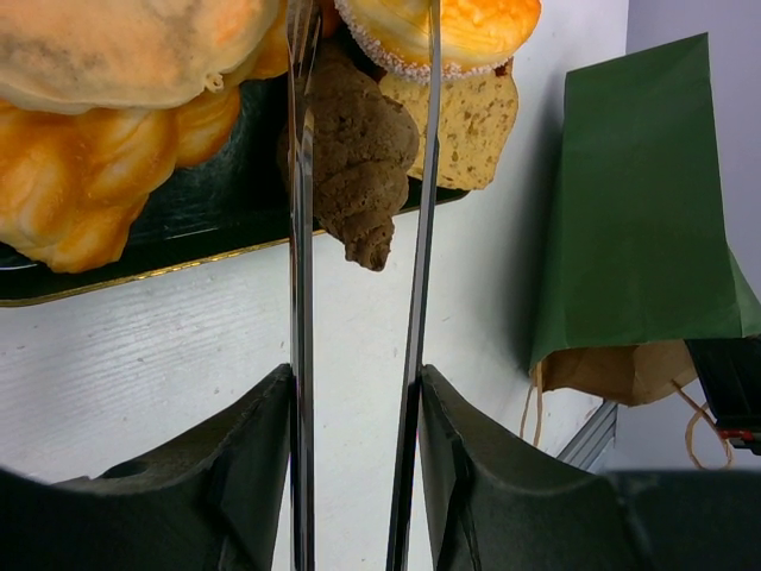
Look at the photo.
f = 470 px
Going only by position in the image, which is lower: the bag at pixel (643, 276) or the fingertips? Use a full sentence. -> In the image, the fingertips appear lower than the bag at pixel (643, 276).
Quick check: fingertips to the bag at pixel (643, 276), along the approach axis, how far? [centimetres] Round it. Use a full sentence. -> The gripper's remaining advance to be level with the bag at pixel (643, 276) is 14 centimetres.
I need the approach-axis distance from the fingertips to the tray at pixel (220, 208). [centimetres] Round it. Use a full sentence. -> To be level with the tray at pixel (220, 208), the gripper must still advance 10 centimetres.
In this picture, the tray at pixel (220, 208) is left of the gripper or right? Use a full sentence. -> Relative to the end effector, the tray at pixel (220, 208) falls on the left.
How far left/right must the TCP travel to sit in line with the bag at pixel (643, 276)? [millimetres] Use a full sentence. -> The lateral move that lines the hand up with the bag at pixel (643, 276) is 187 millimetres to the right.
